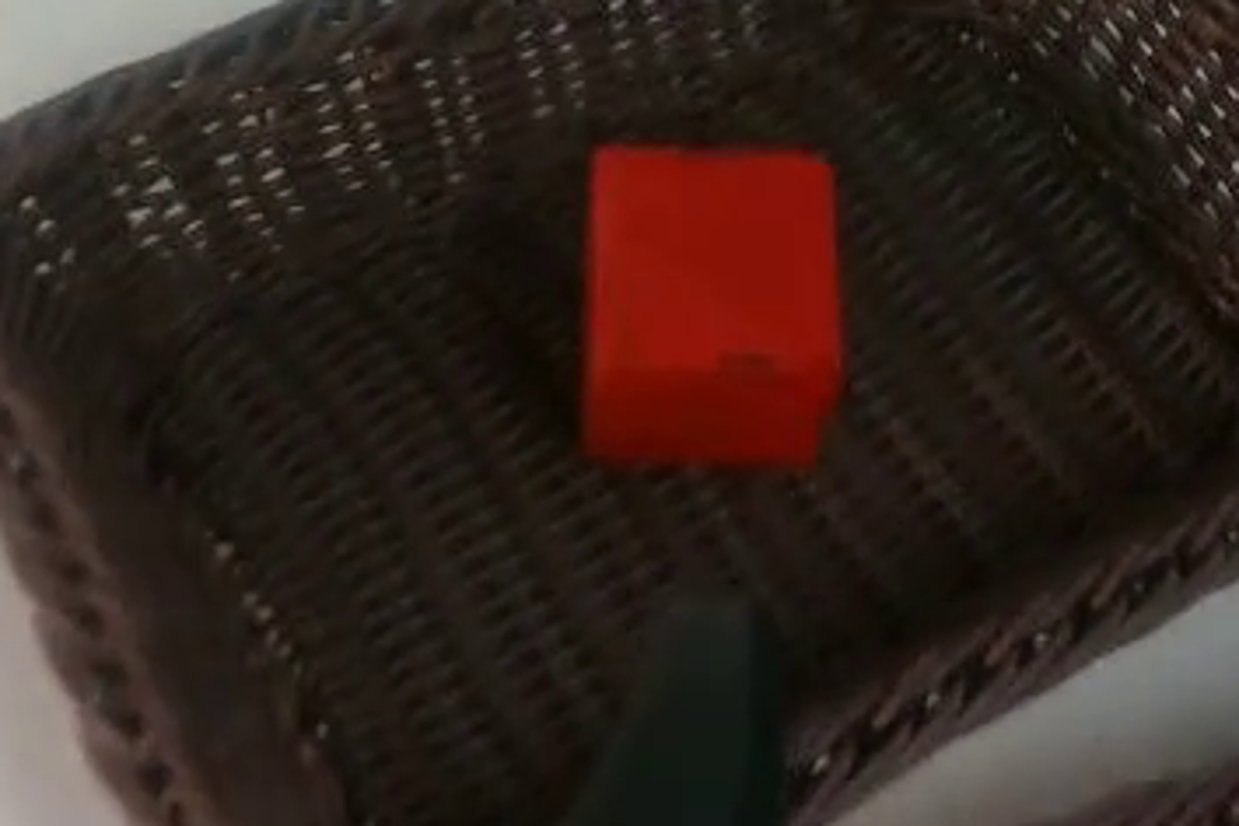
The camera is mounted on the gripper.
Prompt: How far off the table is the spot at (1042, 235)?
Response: It's 19 mm up.

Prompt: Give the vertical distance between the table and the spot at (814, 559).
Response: It's 20 mm up.

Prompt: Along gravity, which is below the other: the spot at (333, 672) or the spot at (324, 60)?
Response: The spot at (333, 672) is lower.

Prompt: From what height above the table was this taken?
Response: It's 444 mm up.

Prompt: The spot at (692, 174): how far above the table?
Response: It's 72 mm up.

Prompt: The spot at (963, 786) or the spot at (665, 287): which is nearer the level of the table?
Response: It's the spot at (963, 786).

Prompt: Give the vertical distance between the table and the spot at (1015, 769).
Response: It's 0 mm up.

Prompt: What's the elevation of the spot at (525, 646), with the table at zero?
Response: It's 19 mm up.

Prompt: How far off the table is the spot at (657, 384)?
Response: Its height is 65 mm.

